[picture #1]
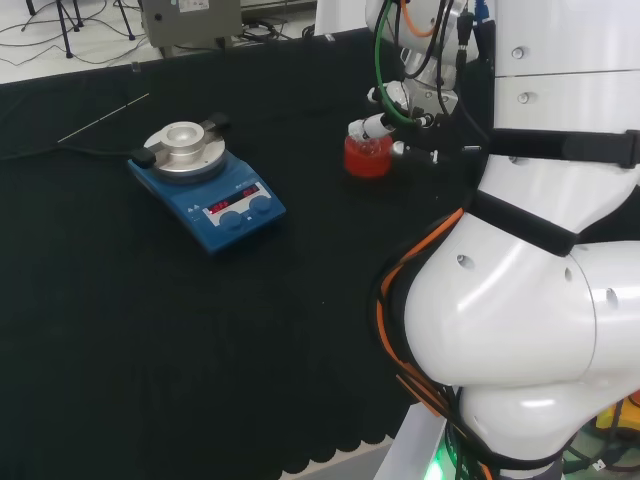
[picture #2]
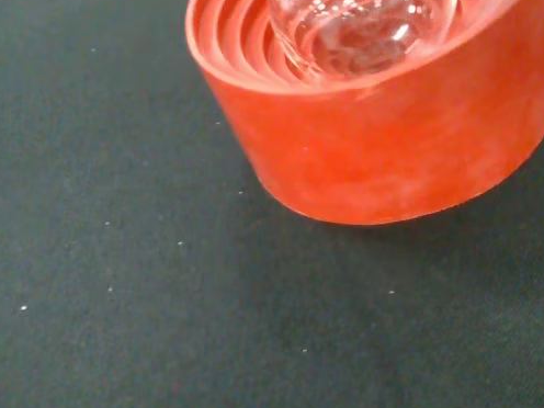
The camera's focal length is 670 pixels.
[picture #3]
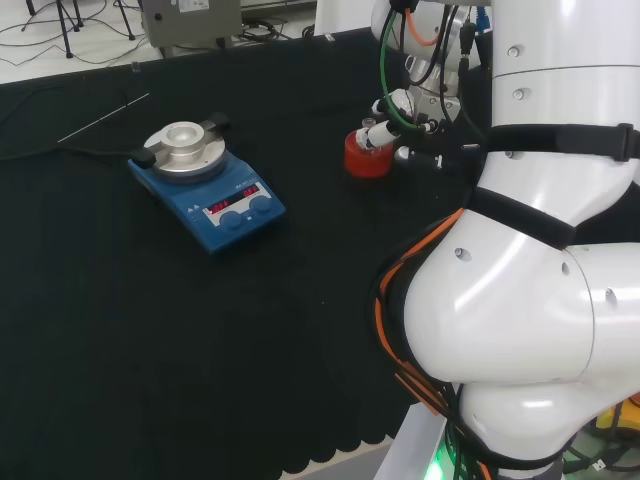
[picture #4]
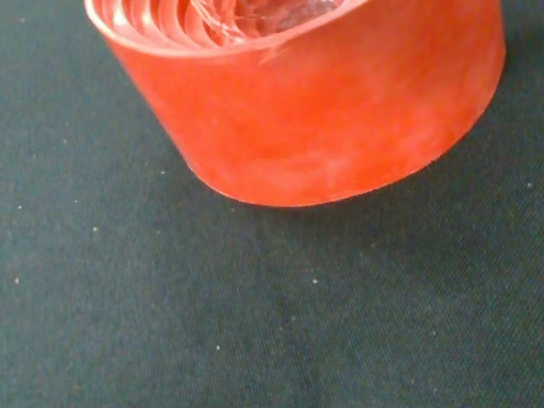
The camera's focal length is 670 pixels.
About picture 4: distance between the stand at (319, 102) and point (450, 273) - 1.8 in
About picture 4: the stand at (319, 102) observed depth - 5.5 in
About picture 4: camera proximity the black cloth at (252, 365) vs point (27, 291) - the black cloth at (252, 365)
